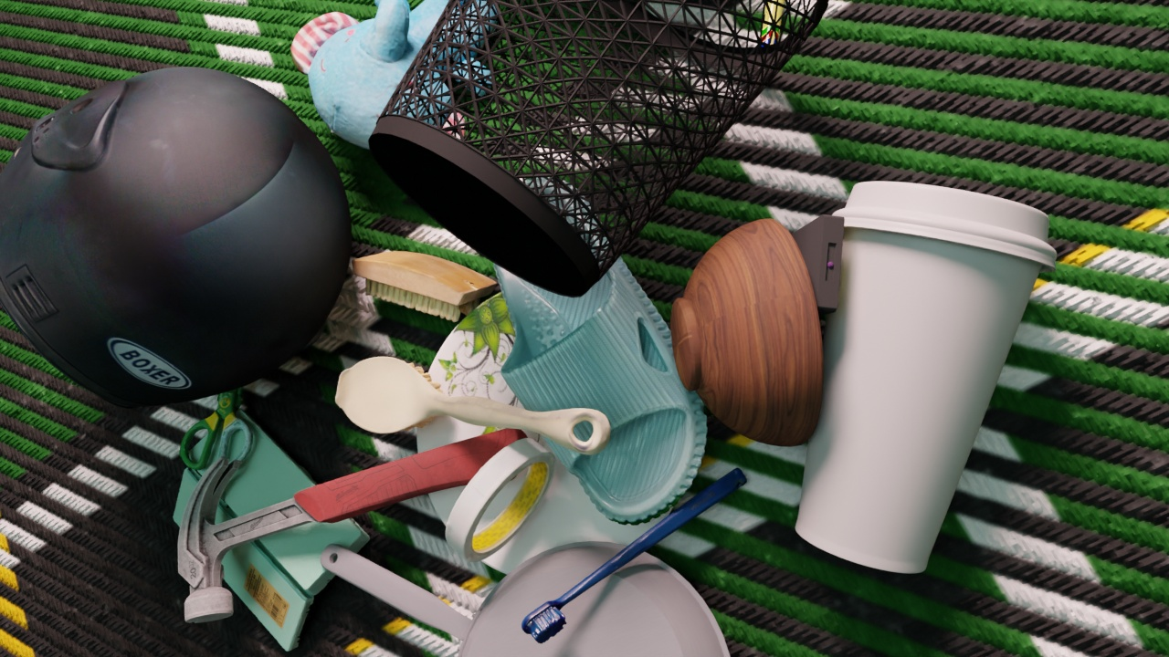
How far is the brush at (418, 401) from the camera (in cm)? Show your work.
Edges: (334, 395), (609, 423)
Physical size across the line of sight ≈ 19.3 cm
Size in the image = √((609 − 334)² + (423 − 395)²) = 276 px
Focal length ≈ 840 px
Depth = focal length × physical size / size in the image = 840 × 19.3 / 276 = 58.7 cm
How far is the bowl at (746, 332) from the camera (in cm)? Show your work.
Edges: (747, 223), (775, 445)
Physical size across the line of sight ≈ 14.5 cm
Size in the image = √((775 − 747)² + (445 − 223)²) = 224 px
Depth = focal length × physical size / size in the image = 840 × 14.5 / 224 = 54.4 cm
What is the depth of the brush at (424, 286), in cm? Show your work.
Edges: (355, 259), (484, 298)
Physical size across the line of sight ≈ 11.4 cm
Size in the image = √((484 − 355)² + (298 − 259)²) = 135 px
Depth = focal length × physical size / size in the image = 840 × 11.4 / 135 = 70.9 cm
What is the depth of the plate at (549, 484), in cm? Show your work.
Edges: (474, 309), (623, 545)
Physical size across the line of sight ≈ 21.7 cm
Size in the image = √((623 − 474)² + (545 − 309)²) = 279 px
Depth = focal length × physical size / size in the image = 840 × 21.7 / 279 = 65.3 cm
